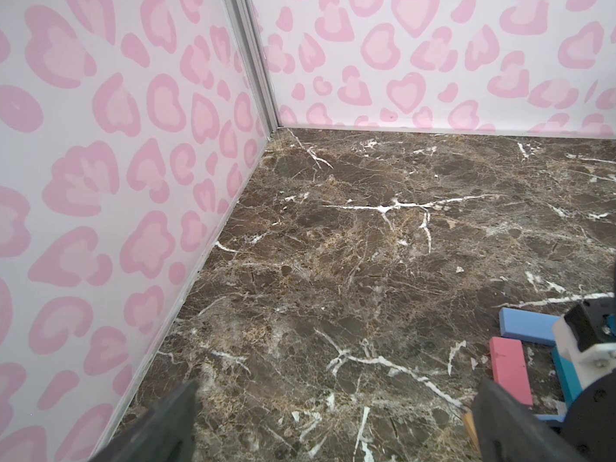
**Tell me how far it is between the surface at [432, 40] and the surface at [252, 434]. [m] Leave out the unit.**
0.59

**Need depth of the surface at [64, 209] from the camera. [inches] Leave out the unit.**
13

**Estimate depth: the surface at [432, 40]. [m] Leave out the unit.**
0.48

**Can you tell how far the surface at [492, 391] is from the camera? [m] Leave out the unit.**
0.08

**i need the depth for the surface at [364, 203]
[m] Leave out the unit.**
0.47

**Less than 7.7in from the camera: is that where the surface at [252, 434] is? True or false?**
False

